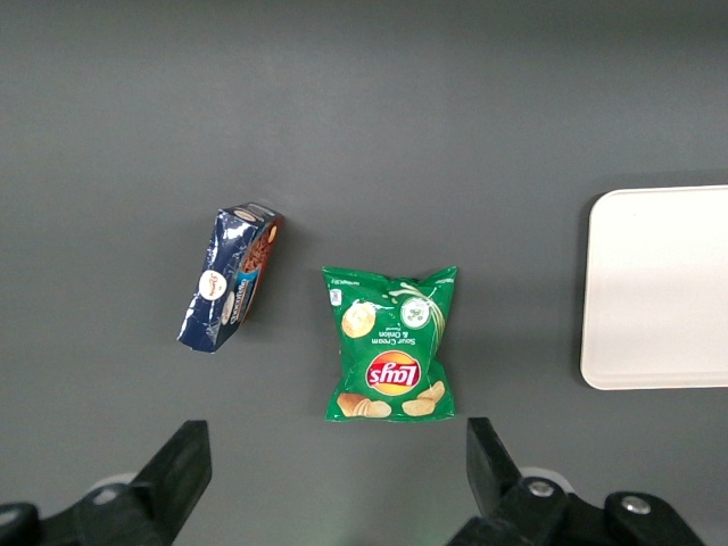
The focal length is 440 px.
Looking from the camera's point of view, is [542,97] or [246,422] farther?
[246,422]

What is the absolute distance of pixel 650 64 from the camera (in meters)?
0.508

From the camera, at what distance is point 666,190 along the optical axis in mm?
534

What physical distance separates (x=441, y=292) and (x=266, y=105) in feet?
1.000

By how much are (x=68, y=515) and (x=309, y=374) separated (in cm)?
50.4

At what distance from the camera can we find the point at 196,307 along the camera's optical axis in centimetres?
45.4

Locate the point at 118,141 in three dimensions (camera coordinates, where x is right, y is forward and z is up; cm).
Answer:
(-29.8, 52.7, 16.5)

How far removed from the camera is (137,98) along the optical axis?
0.517 meters

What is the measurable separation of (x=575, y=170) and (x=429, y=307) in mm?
244

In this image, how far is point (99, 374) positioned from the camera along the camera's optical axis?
590 millimetres

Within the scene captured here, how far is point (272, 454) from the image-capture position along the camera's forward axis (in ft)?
2.023

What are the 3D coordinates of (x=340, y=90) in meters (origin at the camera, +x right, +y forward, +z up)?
(-0.031, 0.516, 0.221)

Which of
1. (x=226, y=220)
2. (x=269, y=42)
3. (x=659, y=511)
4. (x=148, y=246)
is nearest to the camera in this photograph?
(x=659, y=511)

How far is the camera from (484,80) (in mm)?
511

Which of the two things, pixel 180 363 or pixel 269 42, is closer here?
pixel 269 42

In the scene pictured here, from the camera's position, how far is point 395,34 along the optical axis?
50.2cm

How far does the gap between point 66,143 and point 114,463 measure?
0.439 m

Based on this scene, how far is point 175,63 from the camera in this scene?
0.509 metres

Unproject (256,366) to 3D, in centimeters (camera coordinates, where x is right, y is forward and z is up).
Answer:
(-14.8, 59.1, -11.8)

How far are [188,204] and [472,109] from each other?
36.2 centimetres

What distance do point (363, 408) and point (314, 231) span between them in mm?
228

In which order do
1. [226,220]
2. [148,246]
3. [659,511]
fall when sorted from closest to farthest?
[659,511] < [226,220] < [148,246]
